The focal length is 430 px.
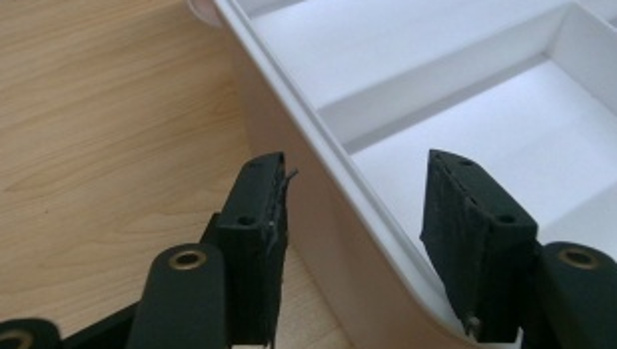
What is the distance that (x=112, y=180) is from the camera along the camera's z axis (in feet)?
0.820

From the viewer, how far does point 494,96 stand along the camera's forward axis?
156 millimetres

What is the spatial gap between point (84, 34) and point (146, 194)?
0.148 m

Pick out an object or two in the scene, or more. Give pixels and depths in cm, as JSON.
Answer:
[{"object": "divided tray", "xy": [506, 82], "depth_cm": 16.0}]

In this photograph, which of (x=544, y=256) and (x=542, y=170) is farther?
(x=542, y=170)

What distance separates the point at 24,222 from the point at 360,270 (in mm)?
205

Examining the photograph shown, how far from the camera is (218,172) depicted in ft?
0.834

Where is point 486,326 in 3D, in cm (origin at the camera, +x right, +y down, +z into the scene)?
(2.9, 2.5, 7.2)

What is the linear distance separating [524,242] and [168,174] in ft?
0.717

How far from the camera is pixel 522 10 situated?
18.0cm

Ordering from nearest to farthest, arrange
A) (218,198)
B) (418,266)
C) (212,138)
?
(418,266), (218,198), (212,138)

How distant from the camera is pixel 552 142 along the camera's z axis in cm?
14.7

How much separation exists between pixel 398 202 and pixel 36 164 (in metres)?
0.225

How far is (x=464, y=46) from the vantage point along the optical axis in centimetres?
14.1

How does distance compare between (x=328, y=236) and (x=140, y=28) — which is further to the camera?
(x=140, y=28)

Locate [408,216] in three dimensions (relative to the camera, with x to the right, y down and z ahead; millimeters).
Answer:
(28, 12, 124)

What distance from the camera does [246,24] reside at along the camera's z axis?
131 millimetres

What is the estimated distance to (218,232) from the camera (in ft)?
0.230
